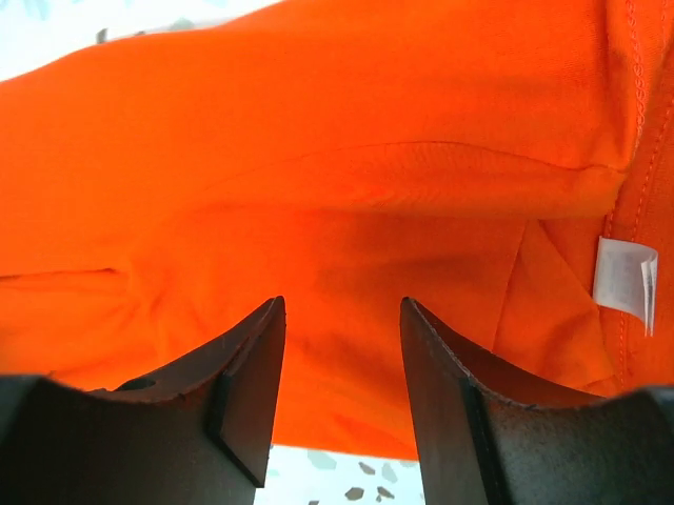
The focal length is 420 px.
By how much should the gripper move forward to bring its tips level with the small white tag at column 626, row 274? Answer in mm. 7 mm
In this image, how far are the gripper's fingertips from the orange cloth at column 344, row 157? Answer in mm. 56 mm
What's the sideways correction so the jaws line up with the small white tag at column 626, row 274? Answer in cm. Right by 10.1 cm
